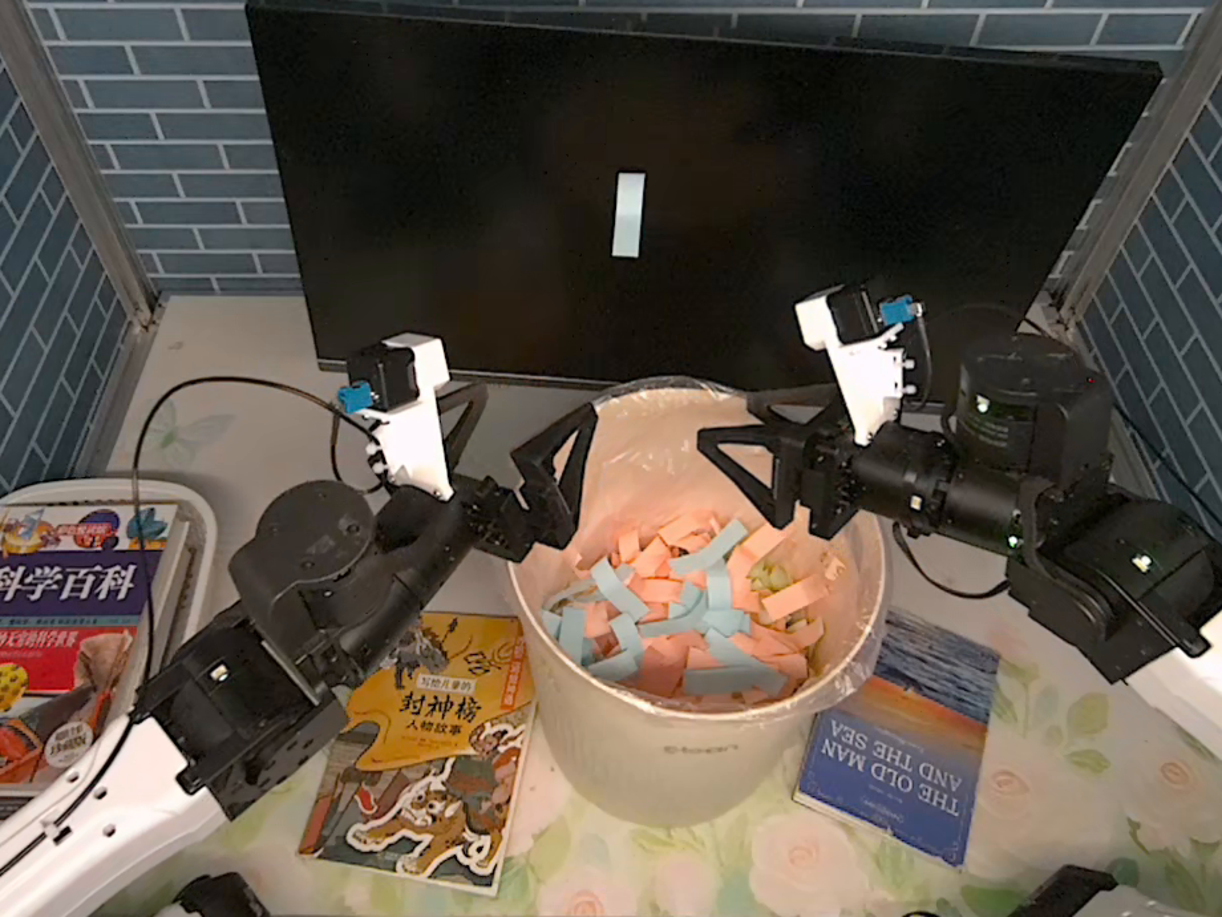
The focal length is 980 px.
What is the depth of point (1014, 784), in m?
0.857
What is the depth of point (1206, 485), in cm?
102.5
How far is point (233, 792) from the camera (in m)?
0.486
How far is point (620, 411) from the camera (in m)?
0.751
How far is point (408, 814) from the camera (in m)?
0.823
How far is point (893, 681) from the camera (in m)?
0.907
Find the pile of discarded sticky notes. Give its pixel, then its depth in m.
(692, 609), 0.804 m
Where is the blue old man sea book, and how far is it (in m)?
(897, 747), 0.862 m
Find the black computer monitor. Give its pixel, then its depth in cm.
(573, 200), 74.5 cm
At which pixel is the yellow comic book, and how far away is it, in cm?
(420, 782), 83.8 cm
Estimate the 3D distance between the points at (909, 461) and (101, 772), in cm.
45.1
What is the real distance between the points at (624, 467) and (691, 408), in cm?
8.1
